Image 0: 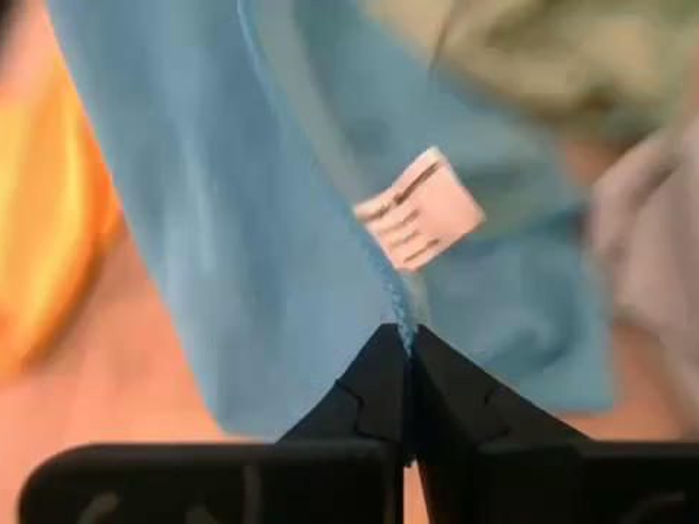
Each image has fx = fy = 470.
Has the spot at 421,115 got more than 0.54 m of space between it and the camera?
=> no
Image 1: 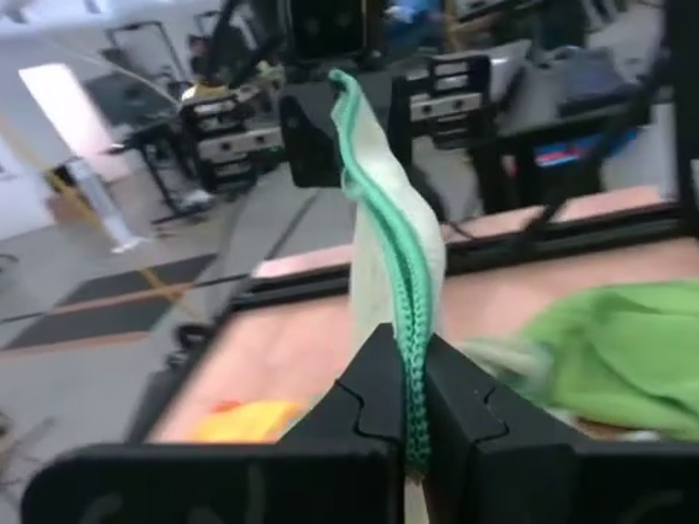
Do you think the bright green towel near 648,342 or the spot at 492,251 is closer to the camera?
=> the bright green towel near 648,342
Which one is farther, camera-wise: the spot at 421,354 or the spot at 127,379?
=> the spot at 127,379
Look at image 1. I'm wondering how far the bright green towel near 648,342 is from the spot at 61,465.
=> 0.520 m
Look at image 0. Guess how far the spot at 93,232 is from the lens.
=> 0.305 m
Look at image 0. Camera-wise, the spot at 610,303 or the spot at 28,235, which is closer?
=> the spot at 610,303
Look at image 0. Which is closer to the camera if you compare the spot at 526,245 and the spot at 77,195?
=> the spot at 526,245
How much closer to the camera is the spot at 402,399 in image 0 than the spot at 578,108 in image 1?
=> 0.884 m
